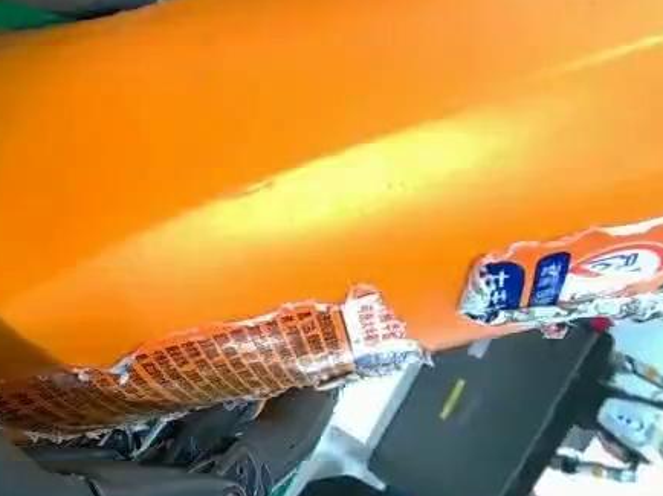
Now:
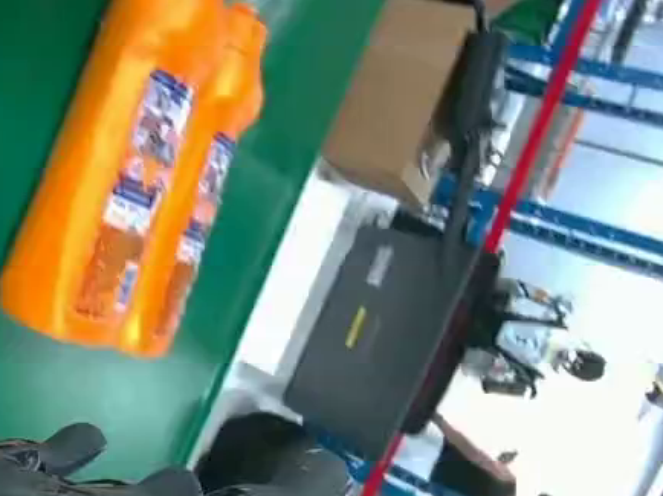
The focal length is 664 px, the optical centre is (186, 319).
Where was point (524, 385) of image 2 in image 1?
[624, 469]
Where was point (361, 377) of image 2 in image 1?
[454, 452]
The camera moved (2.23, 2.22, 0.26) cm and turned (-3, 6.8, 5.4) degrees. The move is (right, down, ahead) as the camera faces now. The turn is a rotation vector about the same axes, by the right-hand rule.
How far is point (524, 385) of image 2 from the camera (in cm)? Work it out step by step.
Same point in image 1: (624, 469)
Lens distortion: small
Corrected for the turn = (624, 469) rotated by (3, -6.8, -5.4) degrees = (525, 389)
Shift in y = 389 - 385 = 4 px, too small to triangulate
Estimated depth ≈ 354.8 cm
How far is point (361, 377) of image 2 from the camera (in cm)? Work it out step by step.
Same point in image 1: (454, 452)
Lens distortion: small
Corrected for the turn = (454, 452) rotated by (3, -6.8, -5.4) degrees = (374, 391)
Shift in y = 391 - 377 = 14 px
Pixels from centre = 391 - 319 = 72 px
Depth = (focal length × move down - pixels from centre × move ahead) / shift = (664 × 2.22 - 72 × 0.26) / 14 = (1474.08 - 18.72) / 14 = 1455.36 / 14 = 104.0 cm
